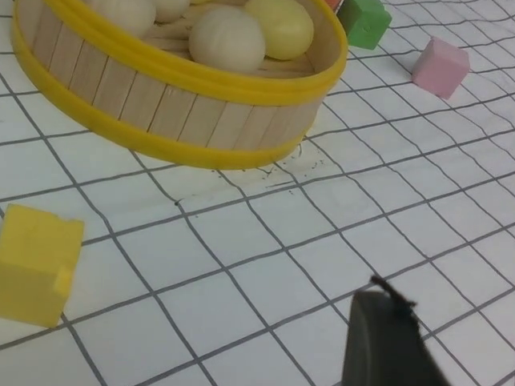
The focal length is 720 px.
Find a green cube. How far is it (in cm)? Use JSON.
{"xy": [362, 15], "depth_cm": 62.2}
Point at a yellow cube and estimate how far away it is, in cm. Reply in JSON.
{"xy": [28, 287], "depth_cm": 29.7}
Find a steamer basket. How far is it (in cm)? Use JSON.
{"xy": [199, 115], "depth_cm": 40.8}
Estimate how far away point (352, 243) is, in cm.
43.4
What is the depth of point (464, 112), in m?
0.629
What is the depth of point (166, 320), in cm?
34.0
